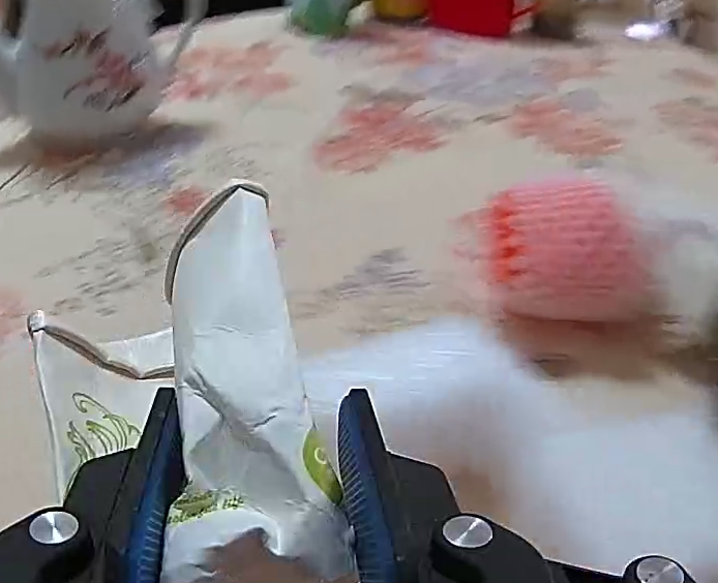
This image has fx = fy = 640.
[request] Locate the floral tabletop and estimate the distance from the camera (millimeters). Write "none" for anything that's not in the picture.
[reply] (13, 296), 315 millimetres
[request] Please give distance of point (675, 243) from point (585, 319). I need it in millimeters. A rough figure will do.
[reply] 63 millimetres.
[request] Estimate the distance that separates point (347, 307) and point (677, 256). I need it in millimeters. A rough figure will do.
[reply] 175 millimetres.
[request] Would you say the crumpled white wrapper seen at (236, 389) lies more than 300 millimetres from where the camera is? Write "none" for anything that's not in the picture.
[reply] No.
